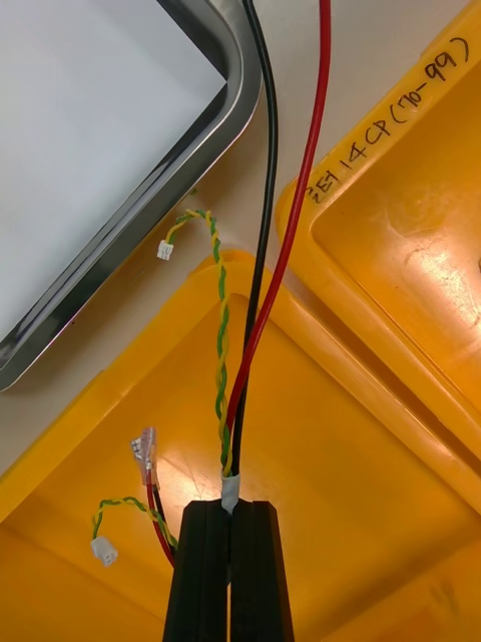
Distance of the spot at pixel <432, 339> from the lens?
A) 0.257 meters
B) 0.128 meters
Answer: A)
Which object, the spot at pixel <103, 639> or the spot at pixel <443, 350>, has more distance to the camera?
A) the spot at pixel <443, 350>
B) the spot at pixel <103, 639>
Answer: B)
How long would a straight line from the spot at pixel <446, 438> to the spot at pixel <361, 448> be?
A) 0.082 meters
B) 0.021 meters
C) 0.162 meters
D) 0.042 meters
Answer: A)
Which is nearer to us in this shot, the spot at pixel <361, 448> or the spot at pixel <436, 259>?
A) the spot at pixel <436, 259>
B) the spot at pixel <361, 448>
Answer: A)
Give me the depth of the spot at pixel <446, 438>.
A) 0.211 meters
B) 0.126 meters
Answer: A)
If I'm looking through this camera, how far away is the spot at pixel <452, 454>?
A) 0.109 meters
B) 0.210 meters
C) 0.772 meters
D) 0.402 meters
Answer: B)
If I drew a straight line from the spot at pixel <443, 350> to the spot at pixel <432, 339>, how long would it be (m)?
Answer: 0.012 meters
